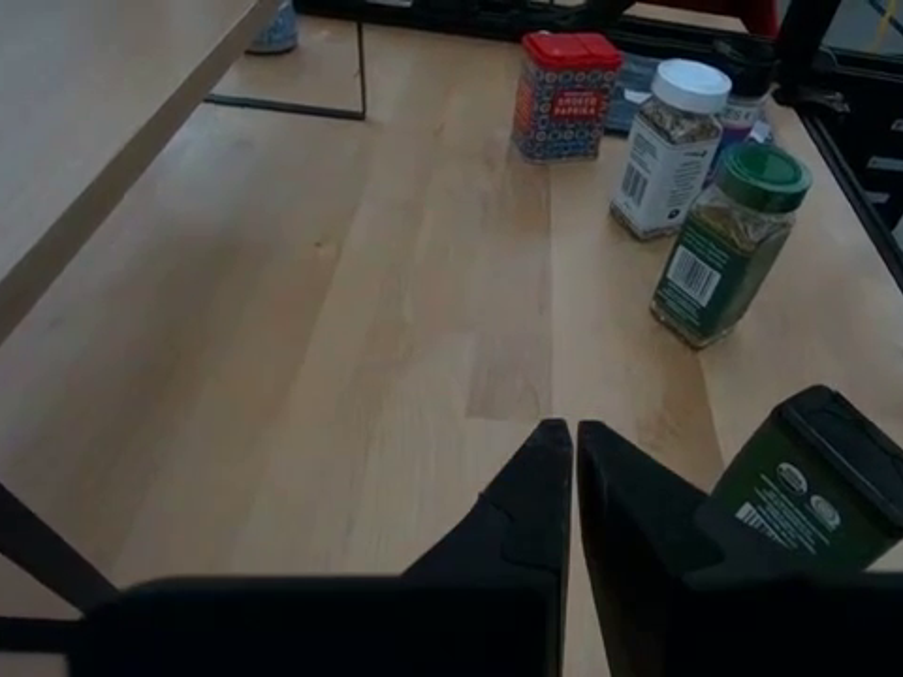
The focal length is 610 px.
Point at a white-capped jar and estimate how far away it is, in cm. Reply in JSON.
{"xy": [676, 123], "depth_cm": 36.1}
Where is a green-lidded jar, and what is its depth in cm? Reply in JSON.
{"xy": [738, 222], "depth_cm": 29.7}
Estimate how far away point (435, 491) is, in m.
0.273
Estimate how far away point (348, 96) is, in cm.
50.4
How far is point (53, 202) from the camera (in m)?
0.154
